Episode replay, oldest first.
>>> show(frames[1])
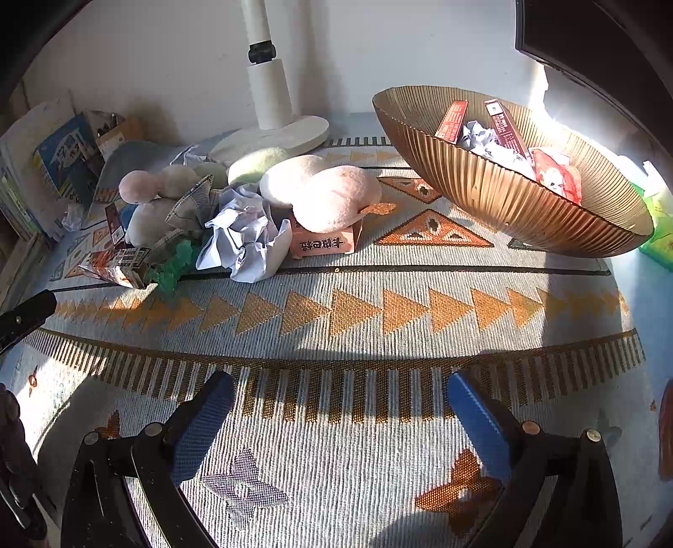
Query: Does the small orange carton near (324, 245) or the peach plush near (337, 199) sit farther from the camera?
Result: the small orange carton
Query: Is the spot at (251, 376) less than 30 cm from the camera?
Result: yes
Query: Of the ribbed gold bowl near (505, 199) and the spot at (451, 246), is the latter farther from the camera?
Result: yes
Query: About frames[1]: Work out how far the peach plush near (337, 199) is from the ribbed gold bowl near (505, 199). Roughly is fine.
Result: around 8 cm
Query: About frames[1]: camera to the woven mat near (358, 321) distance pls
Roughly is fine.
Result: around 13 cm
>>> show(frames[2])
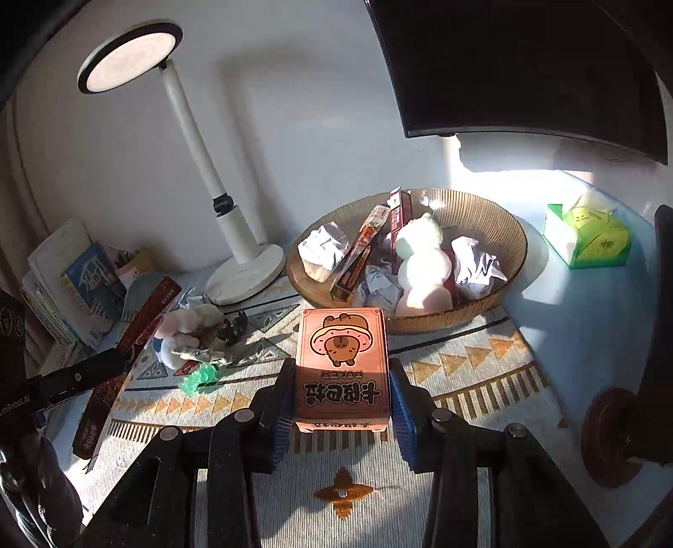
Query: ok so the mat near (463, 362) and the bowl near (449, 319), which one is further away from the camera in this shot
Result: the mat
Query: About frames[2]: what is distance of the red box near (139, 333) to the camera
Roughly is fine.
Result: around 16 cm
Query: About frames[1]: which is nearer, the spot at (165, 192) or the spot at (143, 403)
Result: the spot at (143, 403)
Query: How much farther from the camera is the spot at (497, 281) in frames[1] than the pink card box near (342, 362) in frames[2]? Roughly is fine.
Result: 3 cm
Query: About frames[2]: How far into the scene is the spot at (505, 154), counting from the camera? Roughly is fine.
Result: around 38 cm
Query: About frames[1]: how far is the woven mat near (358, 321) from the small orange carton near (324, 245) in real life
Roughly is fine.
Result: around 5 cm
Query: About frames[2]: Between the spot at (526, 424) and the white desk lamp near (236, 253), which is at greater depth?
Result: the white desk lamp near (236, 253)
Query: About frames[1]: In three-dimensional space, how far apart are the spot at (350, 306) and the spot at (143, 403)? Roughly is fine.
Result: around 14 cm
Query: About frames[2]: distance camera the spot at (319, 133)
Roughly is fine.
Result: around 38 cm
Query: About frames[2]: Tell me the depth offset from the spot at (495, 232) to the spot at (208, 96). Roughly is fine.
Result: around 4 cm
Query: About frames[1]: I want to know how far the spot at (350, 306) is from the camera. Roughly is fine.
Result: around 14 cm
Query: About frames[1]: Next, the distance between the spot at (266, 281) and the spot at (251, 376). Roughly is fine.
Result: around 6 cm
